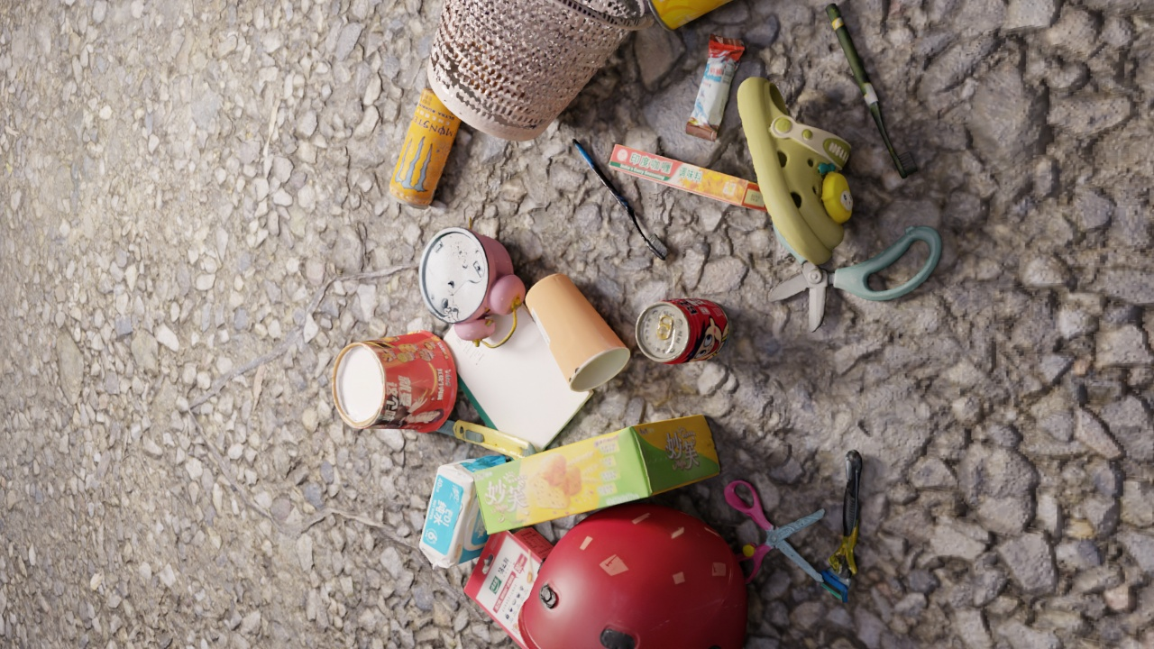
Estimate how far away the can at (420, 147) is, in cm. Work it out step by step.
Endpoints: (441, 101), (404, 203)
True size ≈ 13.9 cm
Size in the image = √((441 − 404)² + (203 − 101)²) = 109 px
Focal length ≈ 830 px
Distance = focal length × true size ÷ size in the image = 830 × 13.9 ÷ 109 = 105.8 cm
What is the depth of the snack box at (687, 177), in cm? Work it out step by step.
Endpoints: (610, 155), (762, 199)
True size ≈ 16.2 cm
Size in the image = √((762 − 610)² + (199 − 155)²) = 158 px
Distance = focal length × true size ÷ size in the image = 830 × 16.2 ÷ 158 = 85.1 cm
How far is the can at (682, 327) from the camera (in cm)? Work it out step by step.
Endpoints: (635, 331), (729, 331)
True size ≈ 9.6 cm
Size in the image = 729 − 635 = 94 px
Distance = focal length × true size ÷ size in the image = 830 × 9.6 ÷ 94 = 84.8 cm
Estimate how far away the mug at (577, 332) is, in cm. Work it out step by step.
Endpoints: (532, 285), (609, 380)
True size ≈ 13.8 cm
Size in the image = √((609 − 532)² + (380 − 285)²) = 122 px
Distance = focal length × true size ÷ size in the image = 830 × 13.8 ÷ 122 = 93.9 cm
